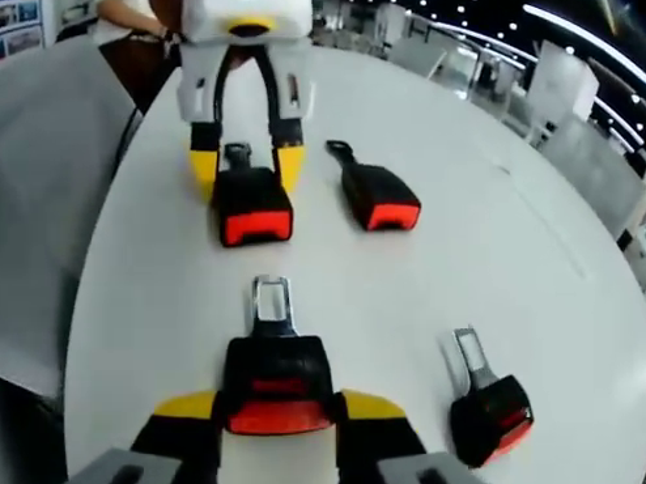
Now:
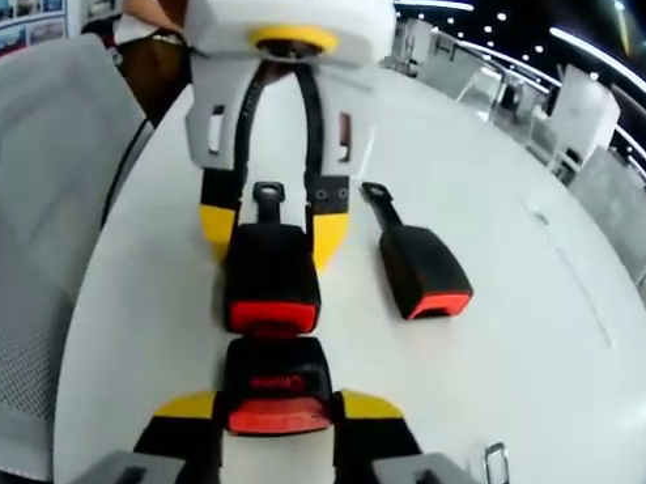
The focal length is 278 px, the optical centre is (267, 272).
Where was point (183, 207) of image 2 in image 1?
[177, 167]
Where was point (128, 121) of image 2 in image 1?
[123, 106]
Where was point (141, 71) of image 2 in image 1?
[124, 67]
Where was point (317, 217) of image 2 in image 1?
[280, 151]
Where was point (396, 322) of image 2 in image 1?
[358, 234]
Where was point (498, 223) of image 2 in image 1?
[457, 171]
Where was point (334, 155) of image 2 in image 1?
[287, 104]
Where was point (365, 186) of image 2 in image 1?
[329, 143]
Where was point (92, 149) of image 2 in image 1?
[94, 130]
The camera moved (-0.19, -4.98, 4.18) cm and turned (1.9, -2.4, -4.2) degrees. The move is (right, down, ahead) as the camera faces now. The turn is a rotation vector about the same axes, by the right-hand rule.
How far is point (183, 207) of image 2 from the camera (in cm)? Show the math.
Same point in image 1: (177, 167)
Lens distortion: too large to triangulate
Depth by eye: about 22.5 cm
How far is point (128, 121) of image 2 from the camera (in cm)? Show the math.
Same point in image 1: (123, 106)
Lens distortion: too large to triangulate
Depth by eye: about 29.8 cm
